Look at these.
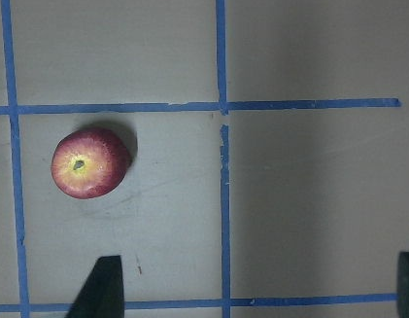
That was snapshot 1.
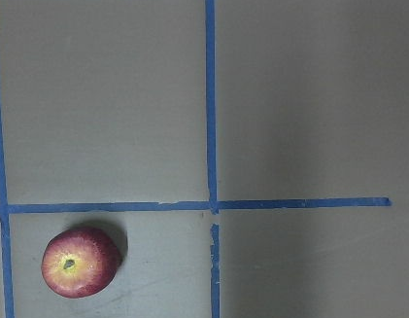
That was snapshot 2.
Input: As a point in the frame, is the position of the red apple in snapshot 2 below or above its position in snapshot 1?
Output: below
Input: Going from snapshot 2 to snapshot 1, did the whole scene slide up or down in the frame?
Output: up
